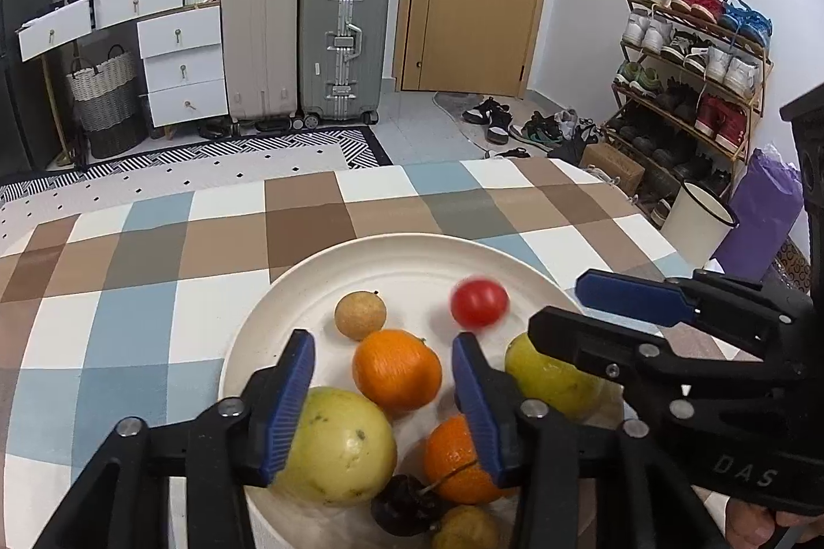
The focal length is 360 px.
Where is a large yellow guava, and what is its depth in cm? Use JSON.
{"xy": [344, 447], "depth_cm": 12.6}
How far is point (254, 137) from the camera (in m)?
1.611
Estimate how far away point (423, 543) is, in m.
0.131
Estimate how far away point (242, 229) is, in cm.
30.8
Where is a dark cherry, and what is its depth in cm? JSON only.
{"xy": [404, 506], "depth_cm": 13.1}
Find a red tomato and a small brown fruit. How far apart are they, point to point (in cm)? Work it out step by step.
Red tomato: at (479, 302), depth ≈ 21.4 cm
Small brown fruit: at (361, 315), depth ≈ 21.0 cm
Gap in the image plane ≈ 7.3 cm
Depth gap = 21.4 − 21.0 = 0.4 cm
Distance = √(gap in the image plane² + depth gap²) = √(7.3² + 0.4²) = 7.3 cm
